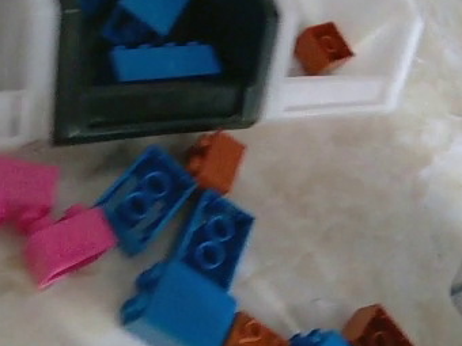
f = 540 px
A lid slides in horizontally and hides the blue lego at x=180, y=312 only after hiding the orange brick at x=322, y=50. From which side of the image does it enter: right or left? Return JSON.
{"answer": "right"}

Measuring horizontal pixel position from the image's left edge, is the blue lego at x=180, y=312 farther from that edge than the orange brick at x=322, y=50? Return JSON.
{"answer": "no"}

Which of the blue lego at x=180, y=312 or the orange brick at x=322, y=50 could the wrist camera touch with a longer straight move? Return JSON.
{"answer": "the orange brick"}

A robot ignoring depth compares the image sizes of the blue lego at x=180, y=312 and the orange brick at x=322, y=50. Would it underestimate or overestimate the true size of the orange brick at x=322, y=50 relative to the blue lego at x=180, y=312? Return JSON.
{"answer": "underestimate"}

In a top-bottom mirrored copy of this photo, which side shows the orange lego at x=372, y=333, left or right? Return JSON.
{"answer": "right"}

